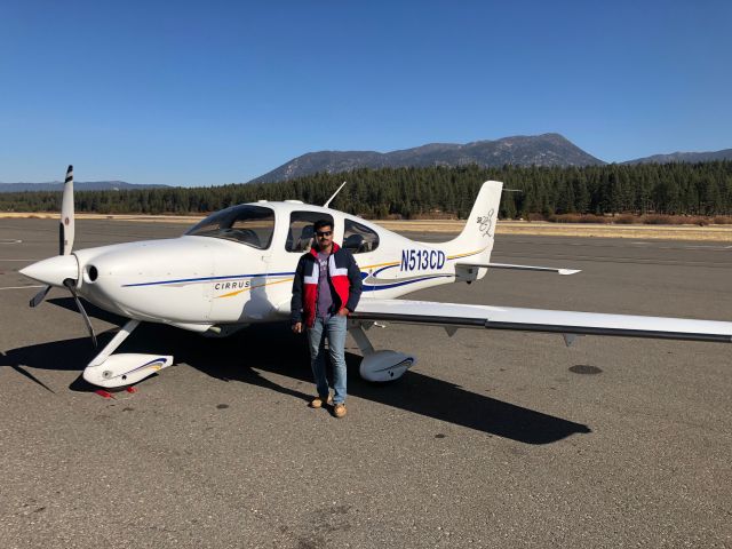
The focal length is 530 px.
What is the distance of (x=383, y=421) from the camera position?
4.68m

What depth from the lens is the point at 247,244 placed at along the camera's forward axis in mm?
5938

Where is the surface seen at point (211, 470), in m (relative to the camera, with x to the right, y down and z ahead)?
(-1.08, 1.37, 3.74)

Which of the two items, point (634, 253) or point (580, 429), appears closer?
point (580, 429)

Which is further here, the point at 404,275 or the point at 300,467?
the point at 404,275

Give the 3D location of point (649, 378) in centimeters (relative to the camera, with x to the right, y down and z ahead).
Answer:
(318, 116, 600)

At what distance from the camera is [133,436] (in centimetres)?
429

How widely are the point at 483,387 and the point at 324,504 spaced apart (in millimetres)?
2785

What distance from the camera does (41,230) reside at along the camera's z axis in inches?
1619

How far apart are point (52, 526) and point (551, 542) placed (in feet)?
9.24

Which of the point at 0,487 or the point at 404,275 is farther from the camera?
the point at 404,275

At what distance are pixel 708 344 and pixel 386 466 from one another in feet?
20.1

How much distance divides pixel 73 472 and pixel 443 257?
20.7ft

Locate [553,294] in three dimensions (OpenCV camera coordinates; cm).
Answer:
(431, 46, 1231)

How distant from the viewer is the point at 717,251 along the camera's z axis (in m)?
28.0

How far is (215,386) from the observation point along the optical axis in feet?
18.2

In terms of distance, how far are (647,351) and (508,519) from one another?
4896 mm

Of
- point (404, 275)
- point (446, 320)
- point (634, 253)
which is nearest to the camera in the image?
point (446, 320)

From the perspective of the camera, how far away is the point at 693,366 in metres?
6.46

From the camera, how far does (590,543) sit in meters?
2.95

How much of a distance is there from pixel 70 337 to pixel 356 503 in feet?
19.5

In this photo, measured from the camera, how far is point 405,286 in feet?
26.2

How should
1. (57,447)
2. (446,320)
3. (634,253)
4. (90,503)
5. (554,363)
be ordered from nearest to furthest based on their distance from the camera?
1. (90,503)
2. (57,447)
3. (446,320)
4. (554,363)
5. (634,253)
